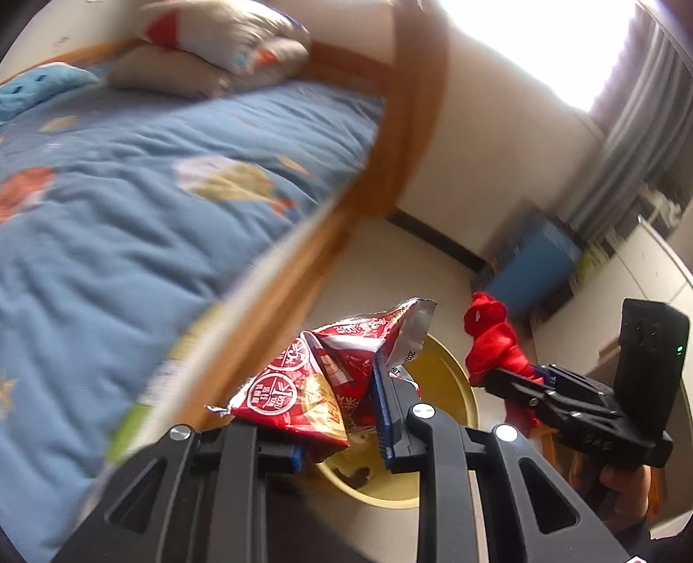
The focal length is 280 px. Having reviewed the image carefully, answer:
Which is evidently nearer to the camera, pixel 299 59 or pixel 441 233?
pixel 299 59

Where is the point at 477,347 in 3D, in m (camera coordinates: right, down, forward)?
(0.090, 0.044, 0.170)

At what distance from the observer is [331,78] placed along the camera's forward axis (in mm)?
797

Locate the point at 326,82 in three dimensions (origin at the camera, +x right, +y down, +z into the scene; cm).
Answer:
(-6.8, -72.2, 80.7)

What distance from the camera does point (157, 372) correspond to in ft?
0.539

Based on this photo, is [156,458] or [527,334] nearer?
[156,458]

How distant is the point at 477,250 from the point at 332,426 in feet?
4.152

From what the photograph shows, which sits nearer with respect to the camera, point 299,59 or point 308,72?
point 299,59

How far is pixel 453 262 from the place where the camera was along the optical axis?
1.197 metres

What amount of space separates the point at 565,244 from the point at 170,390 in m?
1.140

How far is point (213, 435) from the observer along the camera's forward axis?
0.225ft

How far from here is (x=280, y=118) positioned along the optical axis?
1.558ft

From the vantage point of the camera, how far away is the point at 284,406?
7.5 cm

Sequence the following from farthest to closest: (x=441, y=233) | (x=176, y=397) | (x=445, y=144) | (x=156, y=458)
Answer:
1. (x=441, y=233)
2. (x=445, y=144)
3. (x=176, y=397)
4. (x=156, y=458)

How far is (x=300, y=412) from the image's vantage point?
0.074 m

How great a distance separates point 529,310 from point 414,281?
557 mm

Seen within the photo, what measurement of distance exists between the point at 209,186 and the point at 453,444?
0.323 m

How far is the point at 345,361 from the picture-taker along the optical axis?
102mm

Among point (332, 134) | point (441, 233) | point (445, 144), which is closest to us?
point (332, 134)

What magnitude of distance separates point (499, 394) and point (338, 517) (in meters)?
0.485

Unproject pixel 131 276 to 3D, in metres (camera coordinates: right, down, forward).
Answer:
(-0.174, -0.006, 0.174)

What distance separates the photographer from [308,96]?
640mm

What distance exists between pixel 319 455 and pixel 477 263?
4.210 feet
